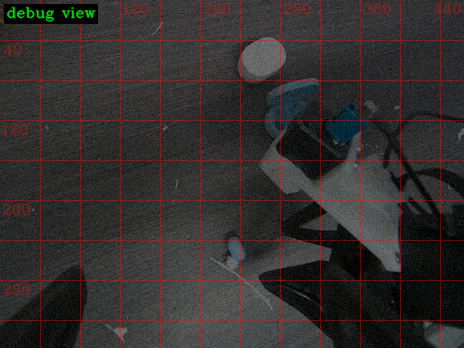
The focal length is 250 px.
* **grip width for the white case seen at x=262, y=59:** 43 mm
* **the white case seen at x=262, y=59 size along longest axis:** 63 mm
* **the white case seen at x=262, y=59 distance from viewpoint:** 283 mm
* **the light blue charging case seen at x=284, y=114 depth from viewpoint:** 283 mm
